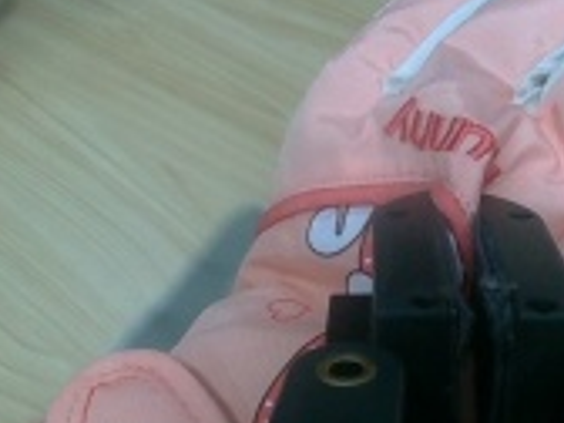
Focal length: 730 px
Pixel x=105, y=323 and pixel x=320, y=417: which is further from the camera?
Pixel x=105, y=323.
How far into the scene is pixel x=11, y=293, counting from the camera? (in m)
0.297 m.
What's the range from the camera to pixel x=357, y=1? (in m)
0.421 m.
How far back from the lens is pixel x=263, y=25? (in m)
0.405 m.
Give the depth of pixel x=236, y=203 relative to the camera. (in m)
0.326 m.
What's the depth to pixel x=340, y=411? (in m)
0.065 m.
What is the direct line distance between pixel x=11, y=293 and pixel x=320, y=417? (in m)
0.256 m.
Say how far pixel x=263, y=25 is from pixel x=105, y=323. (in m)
0.194 m.
